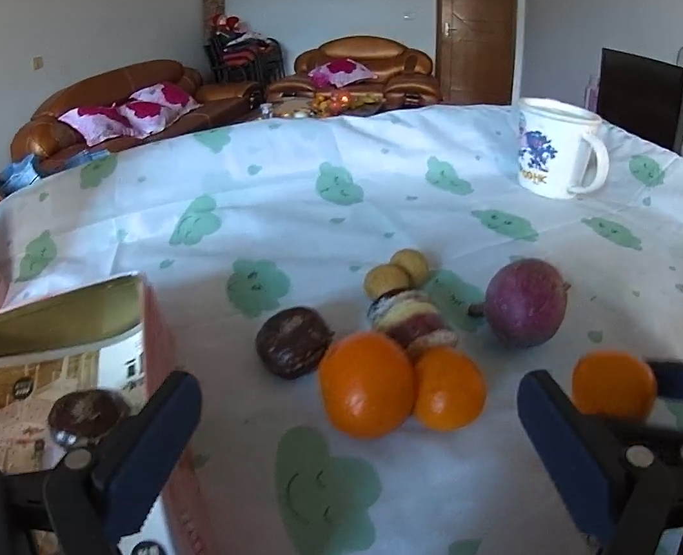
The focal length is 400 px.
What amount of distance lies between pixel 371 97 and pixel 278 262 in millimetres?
2307

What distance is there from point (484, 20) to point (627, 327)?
4375 millimetres

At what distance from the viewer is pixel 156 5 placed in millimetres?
2821

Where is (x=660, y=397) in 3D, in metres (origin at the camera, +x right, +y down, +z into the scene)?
(0.142, 0.056, 0.128)

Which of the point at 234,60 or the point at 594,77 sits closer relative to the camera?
the point at 594,77

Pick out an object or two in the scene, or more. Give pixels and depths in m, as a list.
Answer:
- purple fruit (526, 301): 0.186 m
- dark round fruit (86, 413): 0.146 m
- round table (304, 203): 0.371 m
- white mug (558, 158): 0.350 m
- striped fruit (413, 317): 0.193 m

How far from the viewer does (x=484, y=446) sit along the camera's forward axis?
0.16 m

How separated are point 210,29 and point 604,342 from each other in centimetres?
471.4

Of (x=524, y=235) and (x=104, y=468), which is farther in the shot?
(x=524, y=235)

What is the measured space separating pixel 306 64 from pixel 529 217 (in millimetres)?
3830

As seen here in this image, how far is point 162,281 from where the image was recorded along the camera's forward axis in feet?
0.91

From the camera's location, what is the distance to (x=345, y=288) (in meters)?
0.27

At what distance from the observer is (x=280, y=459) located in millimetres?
164

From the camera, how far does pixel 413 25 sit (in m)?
3.50

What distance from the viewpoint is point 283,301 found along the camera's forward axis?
25.6 centimetres

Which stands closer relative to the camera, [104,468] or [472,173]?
[104,468]

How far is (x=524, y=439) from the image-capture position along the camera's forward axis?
16.2cm

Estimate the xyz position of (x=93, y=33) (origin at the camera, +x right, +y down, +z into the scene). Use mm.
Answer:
(-2003, -1897, 2224)
